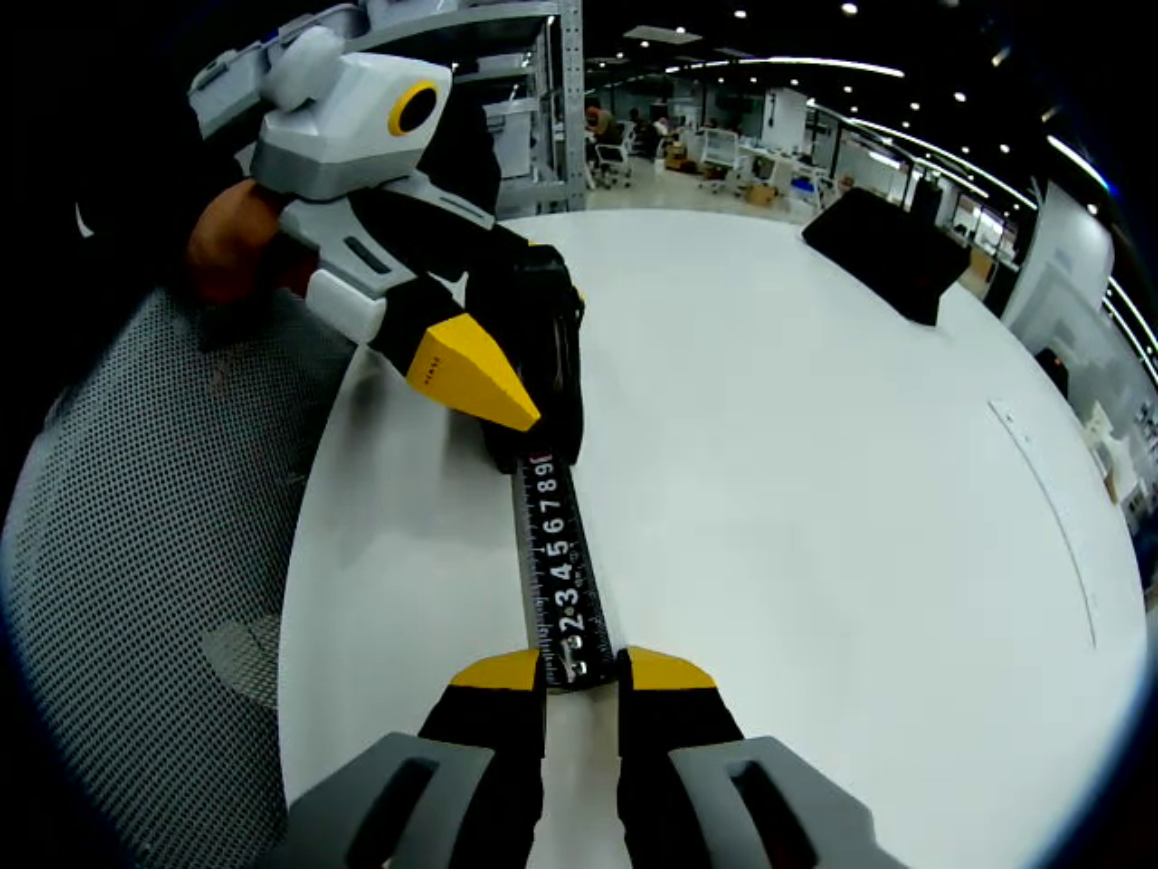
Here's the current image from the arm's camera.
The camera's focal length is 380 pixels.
**Question:** Planning a pinch grasp on the tape measure: how wide is it, in inches? Number only.
**Answer:** 0.9

**Question:** Along the viewing direction, how far away is the tape measure, in inches? Number only.
**Answer:** 4.6

